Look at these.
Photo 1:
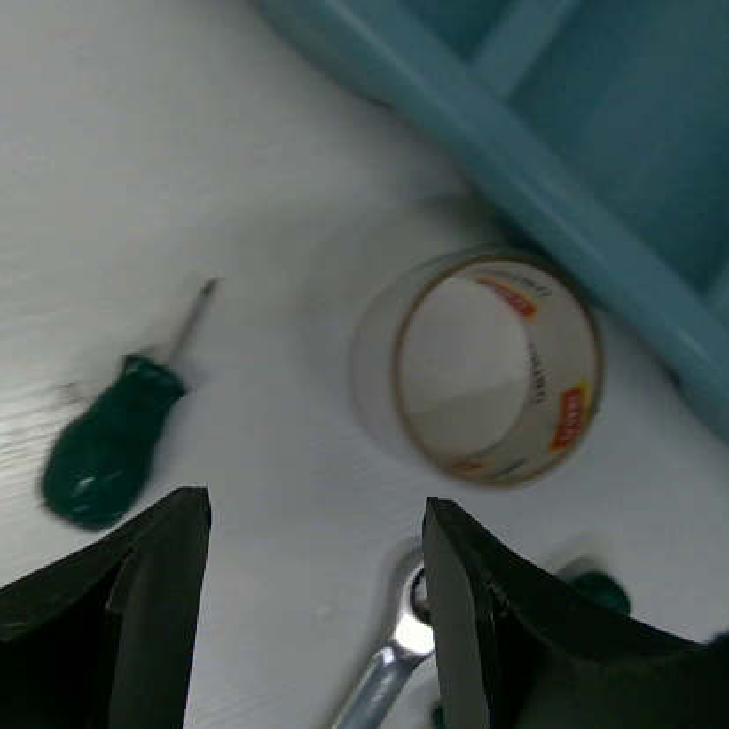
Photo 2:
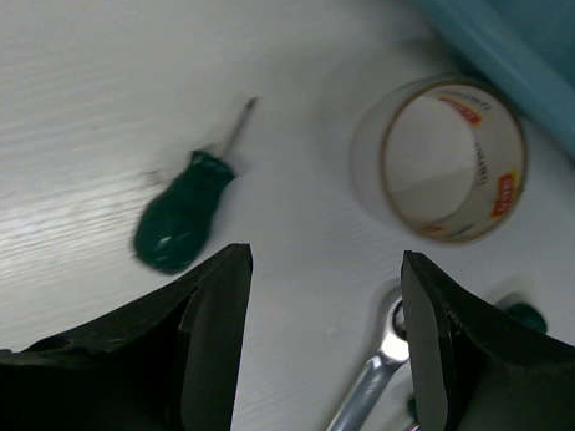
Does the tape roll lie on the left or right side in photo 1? right
